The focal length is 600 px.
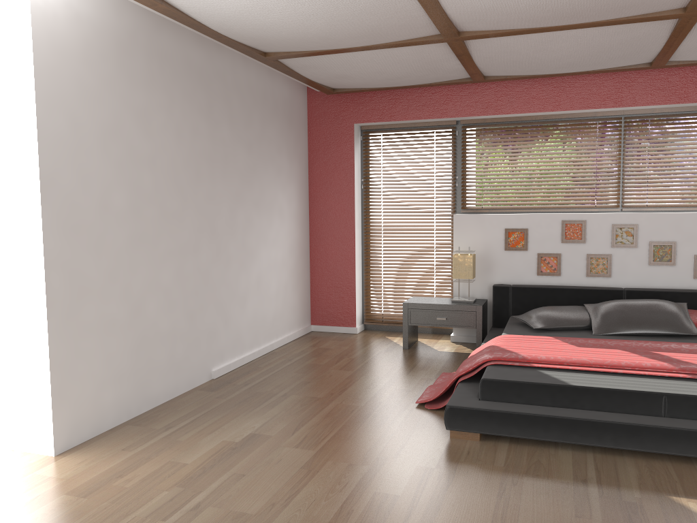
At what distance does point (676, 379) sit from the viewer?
10.8 feet

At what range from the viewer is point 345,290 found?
6145 mm

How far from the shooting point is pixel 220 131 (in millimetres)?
4577

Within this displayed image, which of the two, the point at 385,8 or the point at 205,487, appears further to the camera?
the point at 385,8

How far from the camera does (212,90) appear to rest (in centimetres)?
446

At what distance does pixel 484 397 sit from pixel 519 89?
320 centimetres

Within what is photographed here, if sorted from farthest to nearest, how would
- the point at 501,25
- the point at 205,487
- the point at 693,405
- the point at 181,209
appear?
the point at 181,209
the point at 501,25
the point at 693,405
the point at 205,487

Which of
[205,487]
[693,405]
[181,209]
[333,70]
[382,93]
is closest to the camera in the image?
[205,487]

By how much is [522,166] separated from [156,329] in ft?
11.8

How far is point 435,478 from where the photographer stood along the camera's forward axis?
111 inches

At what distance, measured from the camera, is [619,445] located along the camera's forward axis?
9.85ft

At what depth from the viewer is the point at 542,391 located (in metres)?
3.25

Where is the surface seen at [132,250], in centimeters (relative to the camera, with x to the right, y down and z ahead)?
(-131, -7, 365)

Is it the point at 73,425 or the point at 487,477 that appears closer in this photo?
the point at 487,477

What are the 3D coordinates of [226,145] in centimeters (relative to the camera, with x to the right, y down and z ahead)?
(-94, -89, 465)

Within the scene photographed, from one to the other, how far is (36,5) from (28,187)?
2.91 feet

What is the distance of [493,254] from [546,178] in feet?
2.92

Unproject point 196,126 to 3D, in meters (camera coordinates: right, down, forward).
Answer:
(-1.08, -0.96, 4.27)

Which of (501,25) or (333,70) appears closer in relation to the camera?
(501,25)

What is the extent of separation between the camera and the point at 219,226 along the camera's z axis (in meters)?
4.58

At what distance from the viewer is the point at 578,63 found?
178 inches

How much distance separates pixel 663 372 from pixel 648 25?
2.13 meters

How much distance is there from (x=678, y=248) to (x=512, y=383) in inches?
104
